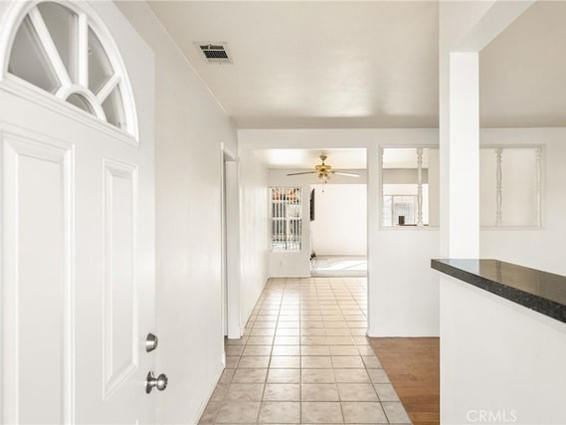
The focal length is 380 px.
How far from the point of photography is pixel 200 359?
2.70 m

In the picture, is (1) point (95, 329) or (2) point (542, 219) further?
(2) point (542, 219)

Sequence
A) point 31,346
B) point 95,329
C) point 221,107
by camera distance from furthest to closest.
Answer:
point 221,107, point 95,329, point 31,346

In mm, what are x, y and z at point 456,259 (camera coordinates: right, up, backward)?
(742, -200, -1587)

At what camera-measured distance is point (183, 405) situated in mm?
2305

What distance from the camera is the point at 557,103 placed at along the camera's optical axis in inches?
131

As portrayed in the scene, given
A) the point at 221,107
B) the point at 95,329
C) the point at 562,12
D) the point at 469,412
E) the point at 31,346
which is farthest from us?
the point at 221,107

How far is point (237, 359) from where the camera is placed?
3734mm

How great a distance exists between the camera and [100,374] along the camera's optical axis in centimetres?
94

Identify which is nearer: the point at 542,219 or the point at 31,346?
the point at 31,346

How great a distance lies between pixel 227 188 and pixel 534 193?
3.70m

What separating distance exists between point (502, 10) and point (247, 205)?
425 centimetres

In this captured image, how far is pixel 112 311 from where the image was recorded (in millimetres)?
1007

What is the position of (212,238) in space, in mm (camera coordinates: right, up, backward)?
(-587, -215, -3158)

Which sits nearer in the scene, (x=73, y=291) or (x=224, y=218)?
(x=73, y=291)

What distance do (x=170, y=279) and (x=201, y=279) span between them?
68cm

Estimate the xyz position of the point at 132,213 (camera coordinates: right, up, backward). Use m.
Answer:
(-0.44, 0.00, -1.12)

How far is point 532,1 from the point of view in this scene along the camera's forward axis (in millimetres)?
1133

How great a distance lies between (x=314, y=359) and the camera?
3.65 metres

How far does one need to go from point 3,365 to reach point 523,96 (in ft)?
12.3

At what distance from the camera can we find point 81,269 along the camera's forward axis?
2.83 feet

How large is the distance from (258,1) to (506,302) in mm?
1591

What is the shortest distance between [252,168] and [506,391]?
501 cm
